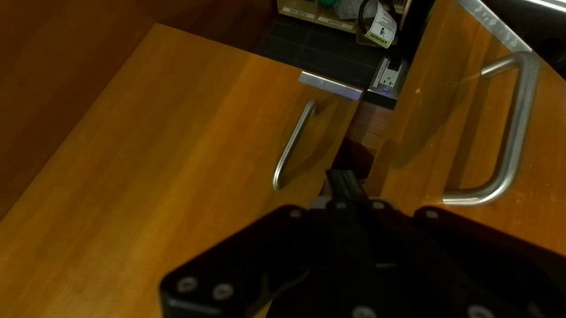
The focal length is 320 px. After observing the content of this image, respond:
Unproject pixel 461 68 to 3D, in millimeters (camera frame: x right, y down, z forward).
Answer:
(117, -59, 212)

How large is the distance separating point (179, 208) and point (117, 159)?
97mm

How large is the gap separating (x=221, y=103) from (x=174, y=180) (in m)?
0.11

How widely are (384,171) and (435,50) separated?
0.09m

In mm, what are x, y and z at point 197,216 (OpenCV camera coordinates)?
(-88, 59, 332)

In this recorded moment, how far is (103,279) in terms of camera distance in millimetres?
311

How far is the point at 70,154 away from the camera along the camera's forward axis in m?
0.37

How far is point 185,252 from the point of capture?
1.039ft

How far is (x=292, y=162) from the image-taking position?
1.155 feet

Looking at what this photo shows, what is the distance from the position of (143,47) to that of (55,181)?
0.20 m

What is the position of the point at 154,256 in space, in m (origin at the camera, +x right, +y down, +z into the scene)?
(-0.125, 0.096, 0.317)

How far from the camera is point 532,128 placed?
0.757 ft

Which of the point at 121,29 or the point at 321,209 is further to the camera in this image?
the point at 121,29

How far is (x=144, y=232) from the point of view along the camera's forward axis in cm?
32.8

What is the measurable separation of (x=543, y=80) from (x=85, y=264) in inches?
16.87

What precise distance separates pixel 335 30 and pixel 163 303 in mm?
853

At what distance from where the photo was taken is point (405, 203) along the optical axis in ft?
0.57

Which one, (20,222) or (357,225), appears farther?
(20,222)

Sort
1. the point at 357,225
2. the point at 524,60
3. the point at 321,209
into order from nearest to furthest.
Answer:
the point at 357,225 → the point at 321,209 → the point at 524,60

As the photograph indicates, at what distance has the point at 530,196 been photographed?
0.711 ft

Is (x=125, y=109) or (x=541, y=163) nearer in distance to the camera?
(x=541, y=163)

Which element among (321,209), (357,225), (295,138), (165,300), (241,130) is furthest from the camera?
(241,130)

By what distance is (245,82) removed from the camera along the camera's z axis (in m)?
0.40
